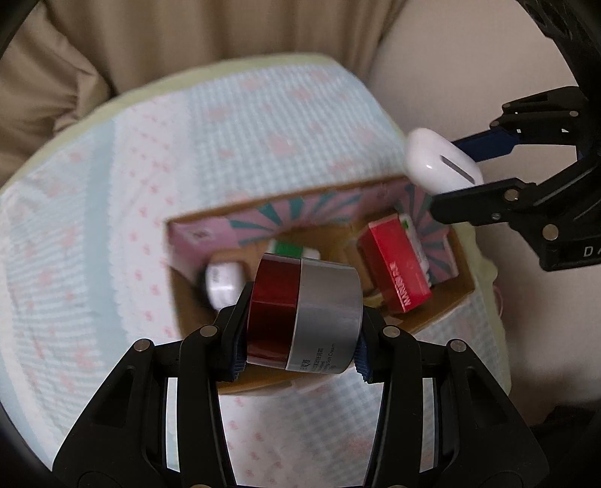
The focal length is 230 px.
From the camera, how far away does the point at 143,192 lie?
0.305m

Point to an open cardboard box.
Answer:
(447,300)

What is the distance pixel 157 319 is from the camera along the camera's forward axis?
251 mm

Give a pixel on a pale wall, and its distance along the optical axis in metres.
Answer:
[451,75], 0.369 metres

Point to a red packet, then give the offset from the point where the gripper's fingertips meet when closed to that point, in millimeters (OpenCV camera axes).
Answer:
(394, 270), offset (98, 4, 90)

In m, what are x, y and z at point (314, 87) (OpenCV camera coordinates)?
(0.031, -0.312, 0.423)

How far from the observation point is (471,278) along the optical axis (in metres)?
0.208

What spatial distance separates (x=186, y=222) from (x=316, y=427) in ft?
0.968

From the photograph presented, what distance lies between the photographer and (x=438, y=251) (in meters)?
0.253

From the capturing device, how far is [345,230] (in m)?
0.313

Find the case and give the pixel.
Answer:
[440,161]

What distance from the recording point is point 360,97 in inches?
16.79

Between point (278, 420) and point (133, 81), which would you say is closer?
point (278, 420)

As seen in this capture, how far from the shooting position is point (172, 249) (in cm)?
19.8

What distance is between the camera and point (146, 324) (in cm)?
24.5

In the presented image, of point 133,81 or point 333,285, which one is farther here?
point 133,81

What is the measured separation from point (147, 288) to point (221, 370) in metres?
0.277

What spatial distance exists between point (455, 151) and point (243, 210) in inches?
7.15

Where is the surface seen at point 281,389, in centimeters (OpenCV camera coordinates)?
(-1.5, 13.4, 16.4)

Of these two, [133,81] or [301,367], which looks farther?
[133,81]

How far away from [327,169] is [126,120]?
0.433 metres
